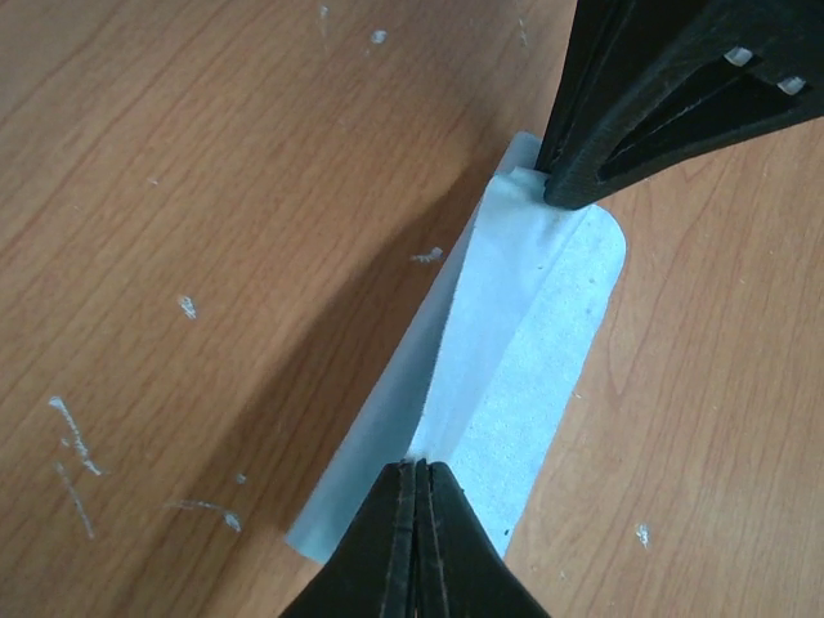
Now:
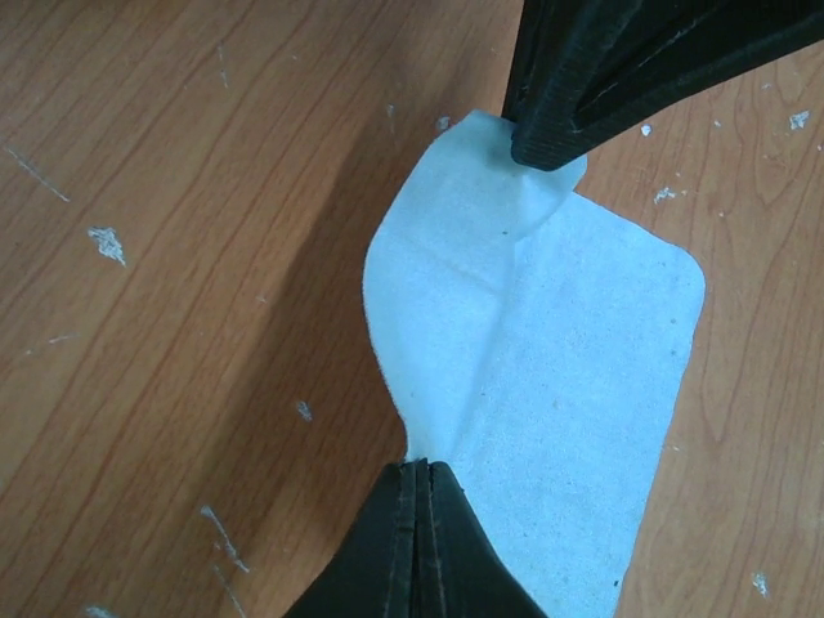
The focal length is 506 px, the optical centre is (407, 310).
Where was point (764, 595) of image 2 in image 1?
[645, 545]
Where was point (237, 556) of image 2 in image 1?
[88, 456]
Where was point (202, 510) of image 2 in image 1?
[51, 401]
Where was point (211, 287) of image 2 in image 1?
[95, 159]
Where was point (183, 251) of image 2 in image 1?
[65, 114]
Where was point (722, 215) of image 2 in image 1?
[646, 179]
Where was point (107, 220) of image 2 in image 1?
out of view
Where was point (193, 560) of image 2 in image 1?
[32, 456]
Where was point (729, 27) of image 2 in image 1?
moved
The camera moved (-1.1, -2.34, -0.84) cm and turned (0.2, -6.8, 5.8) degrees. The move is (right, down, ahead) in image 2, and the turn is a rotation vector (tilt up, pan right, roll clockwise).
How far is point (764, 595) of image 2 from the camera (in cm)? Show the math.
In image 1: (645, 545)
Lens distortion: small
With the camera's turn undone = (645, 545) rotated by (-0.2, 6.8, -5.8) degrees = (749, 533)
Disparity in y = 533 - 595 = -62 px
Pixels from centre = 533 - 310 = 223 px
Depth = (focal length * move down - pixels from centre * move ahead) / disparity = (506 * (-2.34) - 223 * (-0.84)) / (-62) = (-1184.04 - (-187.32)) / (-62) = -996.72 / (-62) = 16.1 cm
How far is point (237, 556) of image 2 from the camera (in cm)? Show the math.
In image 1: (88, 456)
Lens distortion: small
With the camera's turn undone = (88, 456) rotated by (-0.2, 6.8, -5.8) degrees = (181, 476)
Disparity in y = 476 - 556 = -80 px
Pixels from centre = 476 - 310 = 166 px
Depth = (focal length * move down - pixels from centre * move ahead) / disparity = (506 * (-2.34) - 166 * (-0.84)) / (-80) = (-1184.04 - (-139.44)) / (-80) = -1044.6 / (-80) = 13.1 cm
